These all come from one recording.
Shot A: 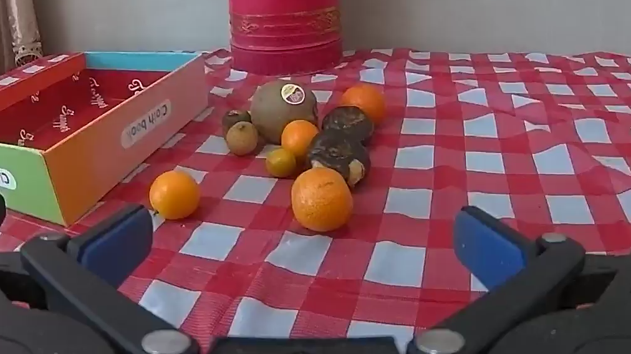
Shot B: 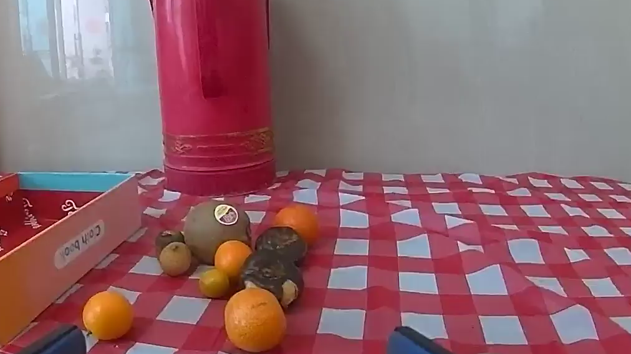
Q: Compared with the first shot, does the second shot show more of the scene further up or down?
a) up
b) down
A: a)
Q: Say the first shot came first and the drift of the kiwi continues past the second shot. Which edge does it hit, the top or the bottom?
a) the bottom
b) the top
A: a)
